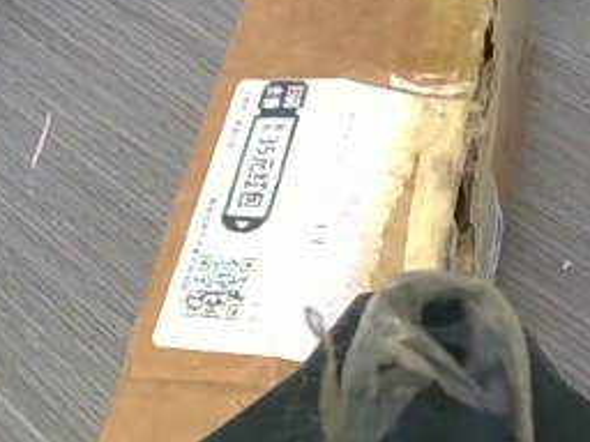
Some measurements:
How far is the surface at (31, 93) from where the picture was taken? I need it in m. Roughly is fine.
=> It's roughly 0.37 meters from the lens.
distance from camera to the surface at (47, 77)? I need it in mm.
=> Depth: 371 millimeters.
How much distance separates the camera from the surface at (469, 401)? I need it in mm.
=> 77 millimeters from the camera.
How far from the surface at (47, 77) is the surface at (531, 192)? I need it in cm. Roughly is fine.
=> 20 centimeters or so.
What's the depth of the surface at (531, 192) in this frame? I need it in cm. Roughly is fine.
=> About 29 centimeters.
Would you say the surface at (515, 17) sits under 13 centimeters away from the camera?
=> no
